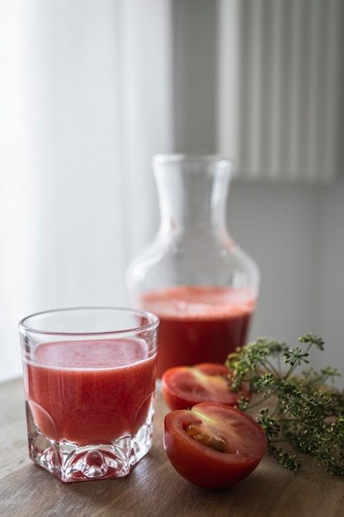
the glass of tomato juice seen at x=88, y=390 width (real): 7.9cm
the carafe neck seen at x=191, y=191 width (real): 6.1cm
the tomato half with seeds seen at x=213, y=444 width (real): 5.9cm
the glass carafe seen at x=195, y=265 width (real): 10.3cm
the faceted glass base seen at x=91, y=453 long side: 7.2cm
